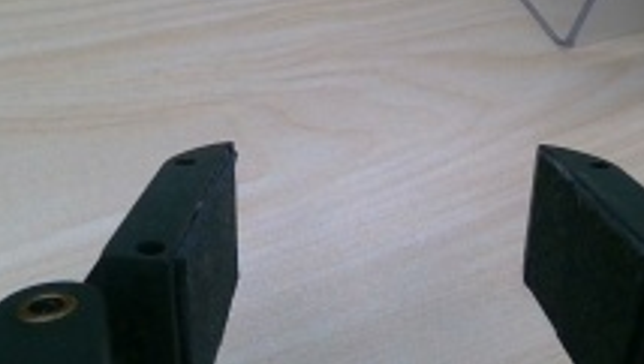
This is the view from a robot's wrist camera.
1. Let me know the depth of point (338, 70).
Somewhere near 20.0 cm.
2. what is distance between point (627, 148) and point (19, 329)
Just about 17.7 cm.
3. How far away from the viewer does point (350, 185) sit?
I'd say 17.6 cm.
